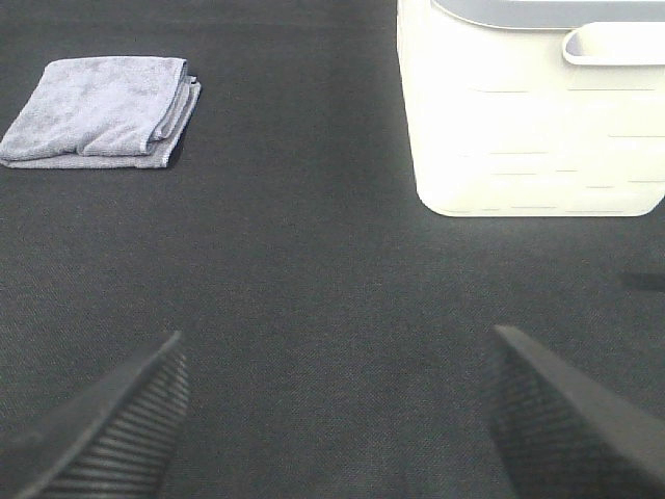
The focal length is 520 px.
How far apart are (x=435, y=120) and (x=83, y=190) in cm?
33.5

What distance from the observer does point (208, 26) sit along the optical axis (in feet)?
2.26

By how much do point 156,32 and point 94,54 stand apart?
0.08 metres

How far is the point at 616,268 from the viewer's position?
17.04 inches

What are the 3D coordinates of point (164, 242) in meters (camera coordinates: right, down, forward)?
(-0.147, 0.010, 0.457)

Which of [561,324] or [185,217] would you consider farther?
[185,217]

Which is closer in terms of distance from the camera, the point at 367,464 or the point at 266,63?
the point at 367,464

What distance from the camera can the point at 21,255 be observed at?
45.1cm

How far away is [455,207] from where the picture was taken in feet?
1.49

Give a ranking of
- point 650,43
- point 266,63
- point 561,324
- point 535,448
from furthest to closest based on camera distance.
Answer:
point 266,63 > point 561,324 > point 650,43 > point 535,448

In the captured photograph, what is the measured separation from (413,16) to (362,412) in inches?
12.20

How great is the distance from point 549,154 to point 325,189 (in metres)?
0.20

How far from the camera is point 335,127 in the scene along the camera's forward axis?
0.56m

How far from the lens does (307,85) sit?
1.983 ft

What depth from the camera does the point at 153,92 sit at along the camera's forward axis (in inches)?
22.40

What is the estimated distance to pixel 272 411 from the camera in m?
0.36

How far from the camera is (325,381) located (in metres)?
0.37

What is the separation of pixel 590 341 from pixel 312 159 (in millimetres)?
295

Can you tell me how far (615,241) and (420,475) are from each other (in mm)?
266

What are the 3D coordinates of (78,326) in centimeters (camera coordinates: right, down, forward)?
(-19.6, 7.3, 40.5)

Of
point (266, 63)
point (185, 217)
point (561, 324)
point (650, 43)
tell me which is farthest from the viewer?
point (266, 63)

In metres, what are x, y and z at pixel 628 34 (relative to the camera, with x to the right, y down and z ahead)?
(0.183, -0.122, 0.325)
